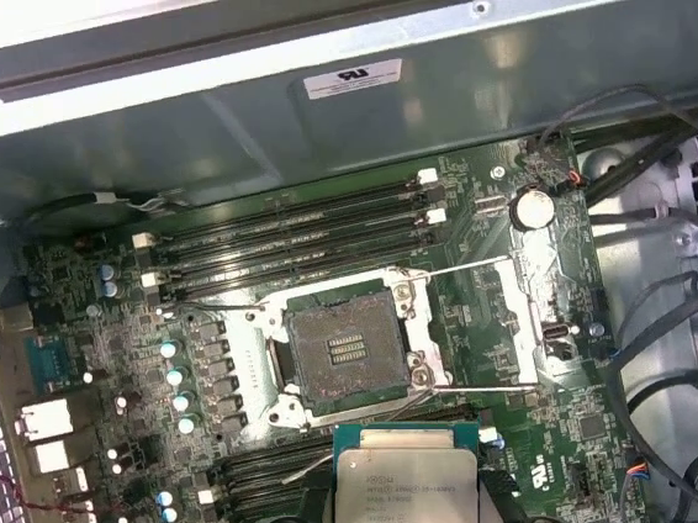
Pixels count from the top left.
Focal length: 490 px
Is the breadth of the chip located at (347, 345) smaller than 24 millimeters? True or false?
false
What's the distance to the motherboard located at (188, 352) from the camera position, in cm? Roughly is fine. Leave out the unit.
27
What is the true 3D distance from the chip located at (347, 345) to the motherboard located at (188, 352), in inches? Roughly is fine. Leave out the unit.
3
